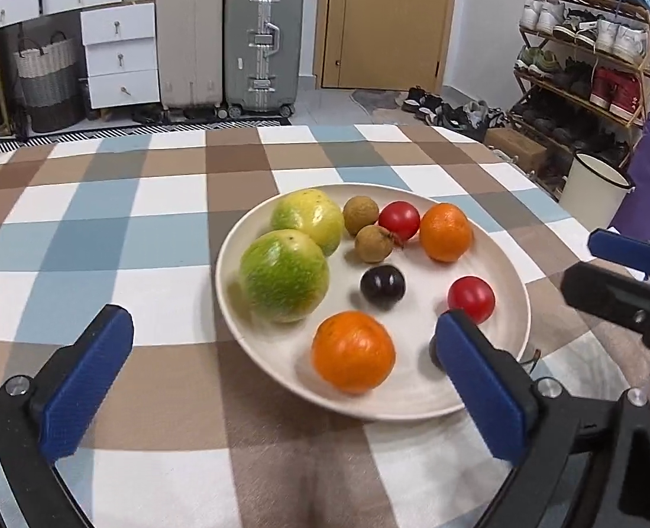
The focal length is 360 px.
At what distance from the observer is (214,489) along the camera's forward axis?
0.441 feet

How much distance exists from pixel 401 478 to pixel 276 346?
0.098m

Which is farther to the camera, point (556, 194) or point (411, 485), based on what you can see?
point (556, 194)

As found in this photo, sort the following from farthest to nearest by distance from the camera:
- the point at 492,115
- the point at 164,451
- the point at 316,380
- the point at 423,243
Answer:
the point at 492,115 > the point at 423,243 > the point at 316,380 > the point at 164,451

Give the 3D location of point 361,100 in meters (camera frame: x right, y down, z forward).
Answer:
(0.224, -0.915, 1.906)

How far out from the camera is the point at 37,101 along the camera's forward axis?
1152 millimetres

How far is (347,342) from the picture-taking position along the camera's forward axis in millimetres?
162

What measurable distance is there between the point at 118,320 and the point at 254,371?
10.2cm

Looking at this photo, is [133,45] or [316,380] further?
[133,45]

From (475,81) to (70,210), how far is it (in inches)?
90.04

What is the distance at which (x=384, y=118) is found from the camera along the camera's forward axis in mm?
1714

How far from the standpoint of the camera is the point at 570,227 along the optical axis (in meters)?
0.333

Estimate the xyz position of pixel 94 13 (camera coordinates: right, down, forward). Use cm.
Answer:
(-93.6, -100.2, 100.2)

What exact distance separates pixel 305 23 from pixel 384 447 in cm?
209.9

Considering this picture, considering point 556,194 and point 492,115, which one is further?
point 492,115

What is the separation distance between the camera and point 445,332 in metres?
0.113

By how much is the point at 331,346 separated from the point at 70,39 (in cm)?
179.4

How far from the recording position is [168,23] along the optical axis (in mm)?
1153

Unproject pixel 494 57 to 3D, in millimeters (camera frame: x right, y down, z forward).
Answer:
(1026, -1131, 1689)

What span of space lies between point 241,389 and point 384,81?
228.8 cm

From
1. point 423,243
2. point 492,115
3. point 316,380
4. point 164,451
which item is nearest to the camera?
point 164,451

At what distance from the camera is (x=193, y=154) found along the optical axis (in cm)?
35.4

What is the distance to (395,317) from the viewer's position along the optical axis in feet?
0.728
